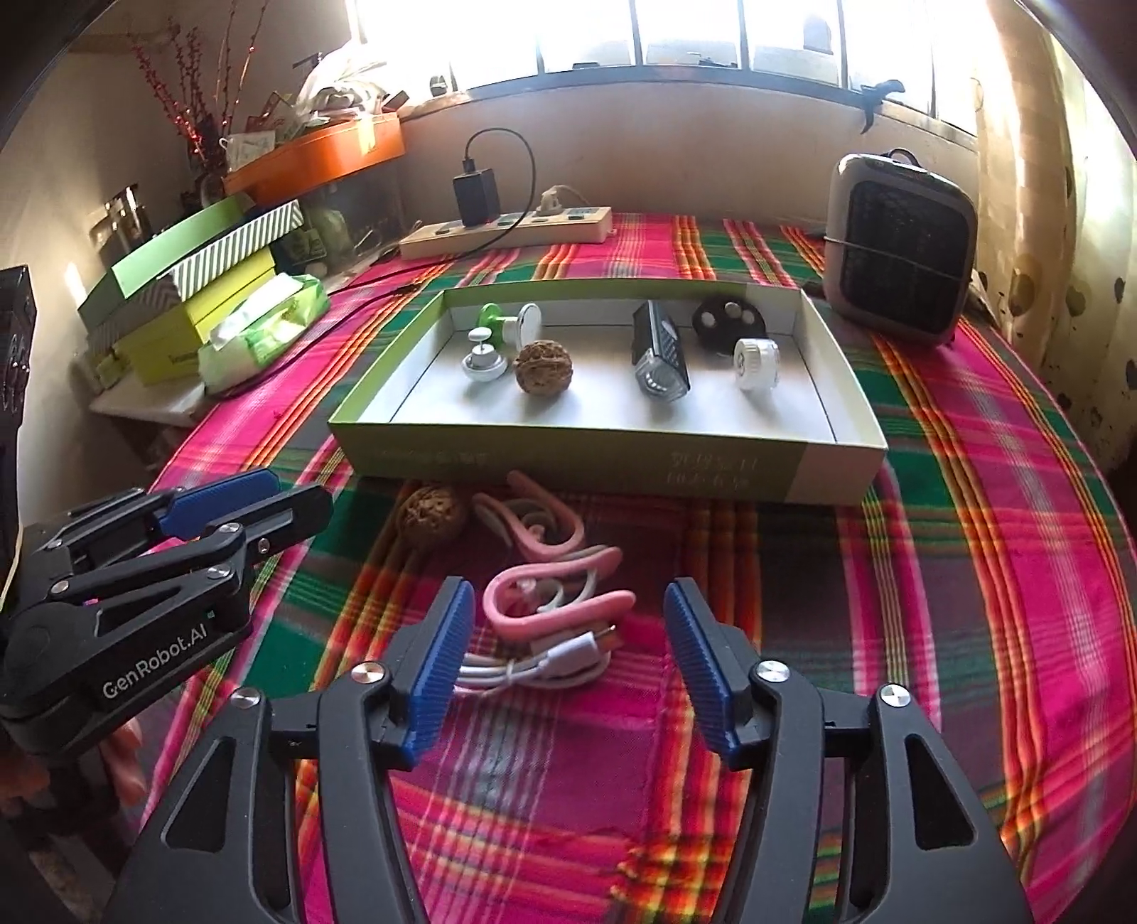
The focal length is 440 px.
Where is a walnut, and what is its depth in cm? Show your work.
Pixel: (542, 367)
Opposite edges: (515, 368), (572, 368)
Span in pixels = 572 - 515 = 57 px
True span ≈ 2.9 cm
Distance from the camera = focal length · true span / span in pixels = 440 · 2.9 / 57 = 22.4 cm
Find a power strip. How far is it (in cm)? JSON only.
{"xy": [578, 226], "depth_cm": 40.5}
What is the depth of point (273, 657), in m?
0.142
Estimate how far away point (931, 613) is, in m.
0.120
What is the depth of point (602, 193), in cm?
51.2
